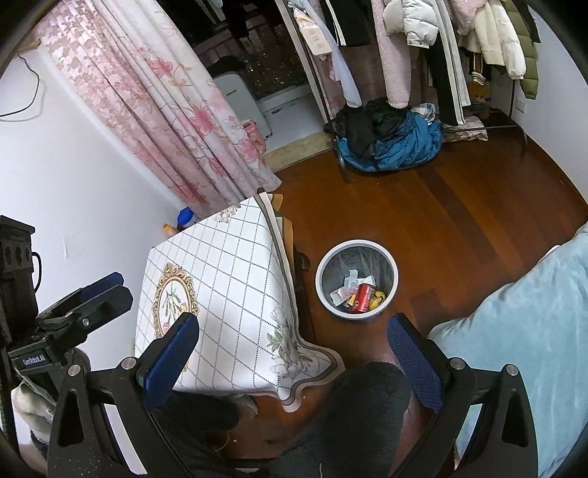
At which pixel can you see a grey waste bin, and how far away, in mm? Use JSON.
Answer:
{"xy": [323, 291], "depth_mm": 670}

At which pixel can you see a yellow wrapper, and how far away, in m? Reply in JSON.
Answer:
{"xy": [379, 296], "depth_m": 0.691}

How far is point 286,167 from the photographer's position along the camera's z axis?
1.457 m

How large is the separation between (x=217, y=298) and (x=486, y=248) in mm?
1042

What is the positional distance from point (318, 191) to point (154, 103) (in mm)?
1004

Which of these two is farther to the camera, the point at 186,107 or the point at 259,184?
the point at 259,184

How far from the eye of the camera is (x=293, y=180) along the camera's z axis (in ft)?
4.435

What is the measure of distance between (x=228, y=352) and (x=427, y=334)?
2.192 feet

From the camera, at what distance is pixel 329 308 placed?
604mm

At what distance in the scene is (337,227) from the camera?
3.474ft

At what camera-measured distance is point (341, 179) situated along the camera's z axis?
120.8 cm

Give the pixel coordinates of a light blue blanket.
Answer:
[533, 331]

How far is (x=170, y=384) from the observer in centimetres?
6.9

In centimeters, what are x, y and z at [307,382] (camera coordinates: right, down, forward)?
(3.5, 31.1, 46.6)

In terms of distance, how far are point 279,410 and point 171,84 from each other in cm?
149.5

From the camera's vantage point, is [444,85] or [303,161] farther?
[303,161]

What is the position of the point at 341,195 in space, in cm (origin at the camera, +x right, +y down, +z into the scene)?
(25.9, -28.6, 114.7)

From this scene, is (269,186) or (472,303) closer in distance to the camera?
(472,303)

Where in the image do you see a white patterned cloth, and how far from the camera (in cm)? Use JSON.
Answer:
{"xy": [221, 279], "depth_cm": 58.9}

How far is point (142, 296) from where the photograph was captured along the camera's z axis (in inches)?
27.48

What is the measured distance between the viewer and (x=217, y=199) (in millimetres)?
1273
